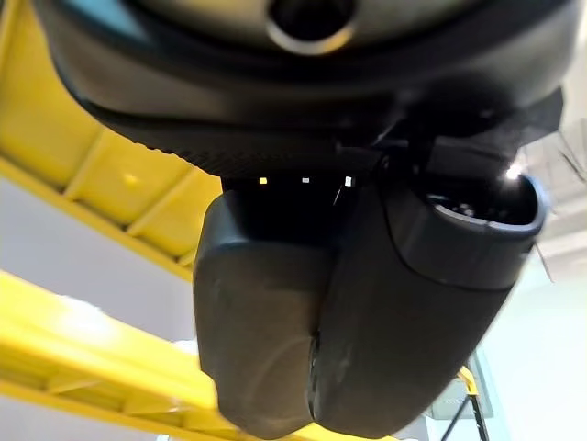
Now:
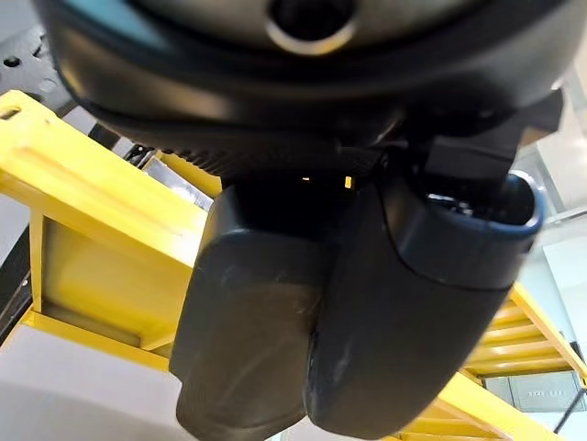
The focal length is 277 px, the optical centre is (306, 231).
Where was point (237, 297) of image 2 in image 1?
moved
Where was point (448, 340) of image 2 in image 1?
on the gripper
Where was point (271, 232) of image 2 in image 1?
moved
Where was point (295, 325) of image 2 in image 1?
moved
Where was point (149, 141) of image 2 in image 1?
on the gripper
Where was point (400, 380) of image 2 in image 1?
on the gripper
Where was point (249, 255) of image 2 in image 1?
moved
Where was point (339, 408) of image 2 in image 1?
on the gripper
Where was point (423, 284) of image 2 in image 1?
on the gripper
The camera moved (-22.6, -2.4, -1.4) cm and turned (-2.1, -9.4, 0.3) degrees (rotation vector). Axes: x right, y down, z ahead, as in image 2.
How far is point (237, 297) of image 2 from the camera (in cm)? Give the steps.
Same point in image 1: it moved, so can't triangulate
Estimated depth ~ 8.1 cm
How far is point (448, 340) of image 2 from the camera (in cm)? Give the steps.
Same point in image 1: it moves with the camera, so can't triangulate
Estimated depth ~ 6.8 cm
